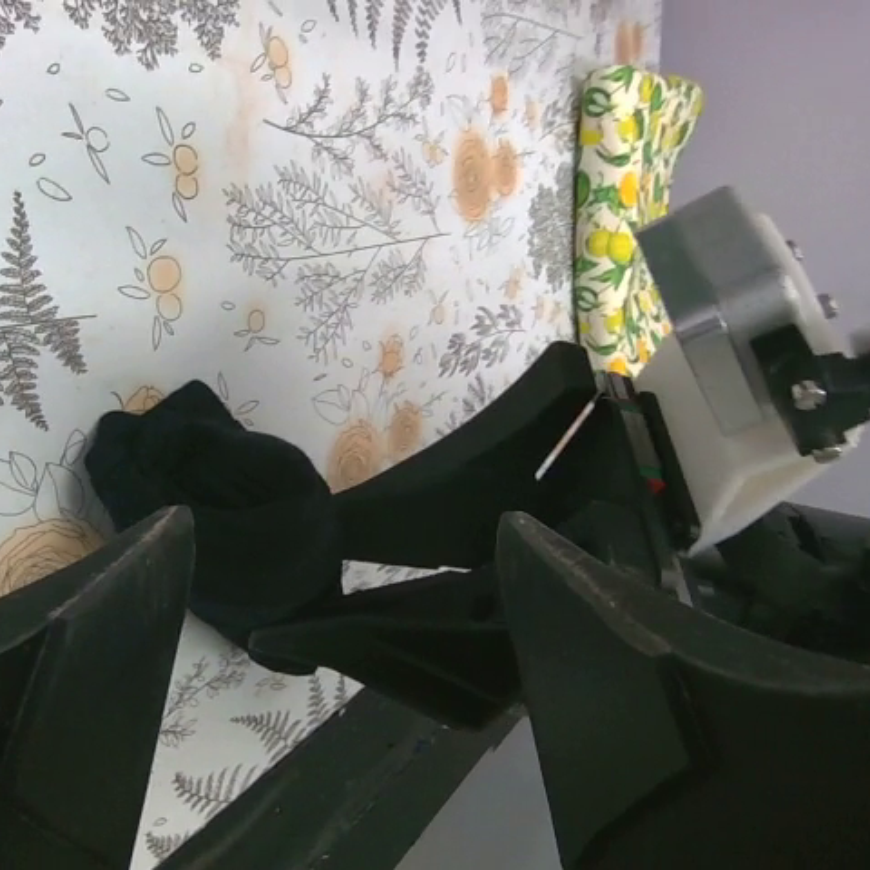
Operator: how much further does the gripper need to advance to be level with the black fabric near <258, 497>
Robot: 2.9 centimetres
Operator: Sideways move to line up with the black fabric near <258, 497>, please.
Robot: Left 2.4 centimetres
